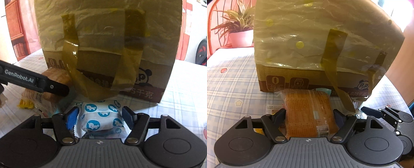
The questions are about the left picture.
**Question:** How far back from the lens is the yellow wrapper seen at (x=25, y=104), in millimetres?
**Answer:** It's roughly 185 millimetres from the lens.

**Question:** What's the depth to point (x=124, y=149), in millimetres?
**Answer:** Somewhere near 50 millimetres.

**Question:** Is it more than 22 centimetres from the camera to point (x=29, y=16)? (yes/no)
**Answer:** Yes.

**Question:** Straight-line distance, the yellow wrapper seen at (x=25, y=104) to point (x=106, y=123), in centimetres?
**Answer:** Best guess: 17.9 centimetres.

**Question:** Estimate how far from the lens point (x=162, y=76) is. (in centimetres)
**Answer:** 14.8 centimetres or so.

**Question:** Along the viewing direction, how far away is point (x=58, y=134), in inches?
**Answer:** It's about 2.4 inches away.

